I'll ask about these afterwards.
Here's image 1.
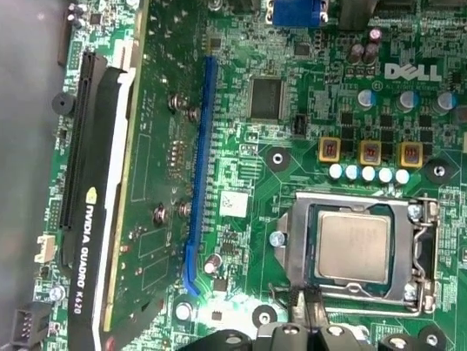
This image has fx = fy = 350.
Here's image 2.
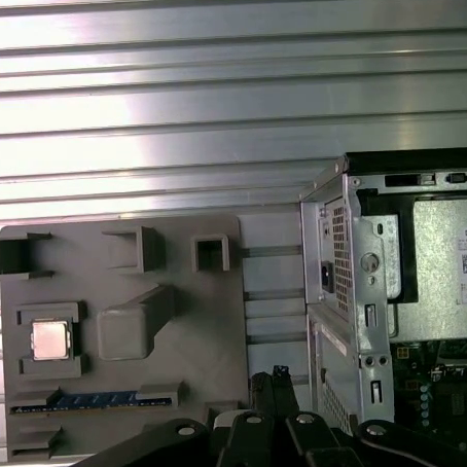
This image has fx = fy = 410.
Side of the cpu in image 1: right.
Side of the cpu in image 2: left.
